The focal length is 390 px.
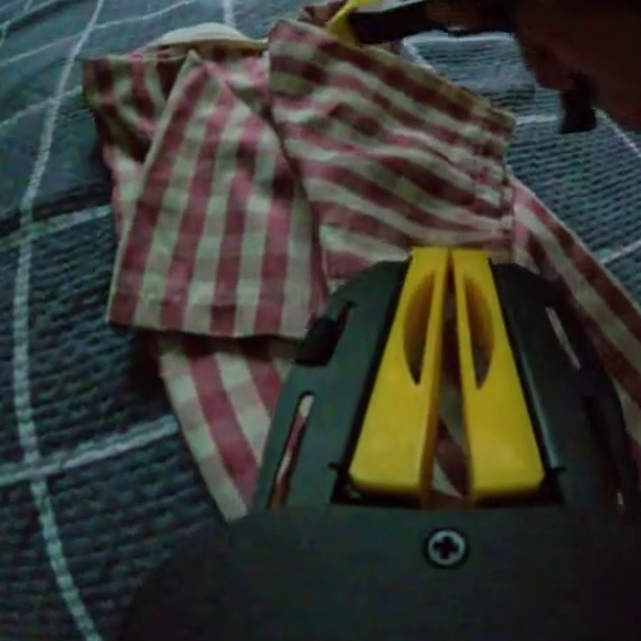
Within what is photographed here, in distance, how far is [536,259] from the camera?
0.19m

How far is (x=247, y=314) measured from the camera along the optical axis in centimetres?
19.4

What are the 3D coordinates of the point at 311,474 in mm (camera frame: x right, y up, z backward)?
(-3, -28, -71)

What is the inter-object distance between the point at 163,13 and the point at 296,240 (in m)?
0.38

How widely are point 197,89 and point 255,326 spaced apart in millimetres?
176

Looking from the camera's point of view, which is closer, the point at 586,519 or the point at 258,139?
the point at 586,519

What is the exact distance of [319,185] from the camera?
19.6 centimetres

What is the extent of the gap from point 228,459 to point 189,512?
0.04 meters

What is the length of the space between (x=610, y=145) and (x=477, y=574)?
38.7 centimetres

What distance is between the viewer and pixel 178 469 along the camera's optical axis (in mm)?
178

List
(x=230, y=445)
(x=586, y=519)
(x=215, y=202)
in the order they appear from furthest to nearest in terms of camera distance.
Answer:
(x=215, y=202) > (x=230, y=445) > (x=586, y=519)

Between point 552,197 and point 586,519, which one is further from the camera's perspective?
point 552,197

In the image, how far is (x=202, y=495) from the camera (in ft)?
0.56

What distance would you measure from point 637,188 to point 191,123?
367 millimetres

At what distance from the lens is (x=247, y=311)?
0.19 meters

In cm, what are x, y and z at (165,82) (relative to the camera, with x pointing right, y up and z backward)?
(-13.1, 16.7, -25.5)

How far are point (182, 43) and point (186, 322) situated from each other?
0.25 m

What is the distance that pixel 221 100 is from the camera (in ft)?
0.81

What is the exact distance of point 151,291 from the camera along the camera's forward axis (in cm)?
19.5

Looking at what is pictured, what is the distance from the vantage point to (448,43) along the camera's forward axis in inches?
12.86

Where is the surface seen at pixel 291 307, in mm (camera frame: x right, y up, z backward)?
(-14, 6, -192)

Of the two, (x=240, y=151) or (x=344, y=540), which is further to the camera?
(x=240, y=151)

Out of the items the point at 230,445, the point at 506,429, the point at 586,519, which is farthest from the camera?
the point at 230,445
